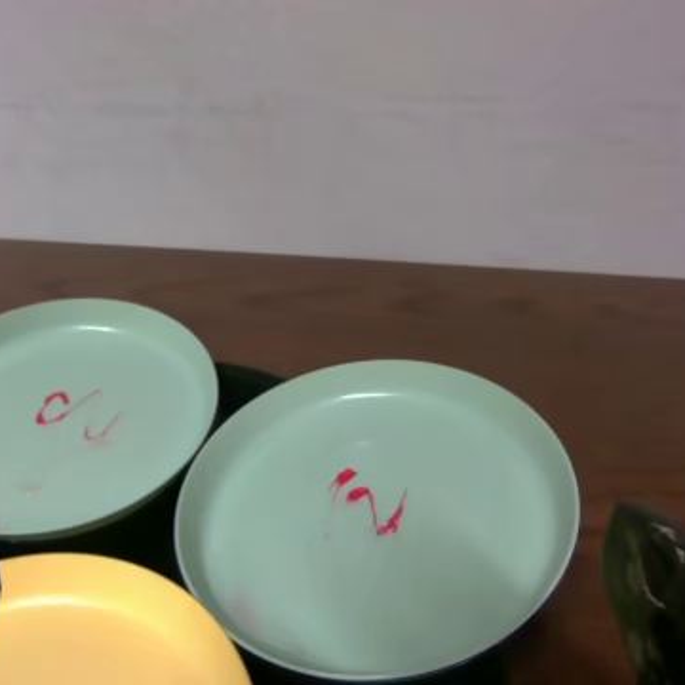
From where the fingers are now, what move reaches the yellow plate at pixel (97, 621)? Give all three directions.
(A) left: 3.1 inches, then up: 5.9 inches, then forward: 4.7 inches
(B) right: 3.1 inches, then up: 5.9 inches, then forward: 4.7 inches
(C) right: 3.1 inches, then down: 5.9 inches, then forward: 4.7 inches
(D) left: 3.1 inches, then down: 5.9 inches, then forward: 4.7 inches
(D) left: 3.1 inches, then down: 5.9 inches, then forward: 4.7 inches
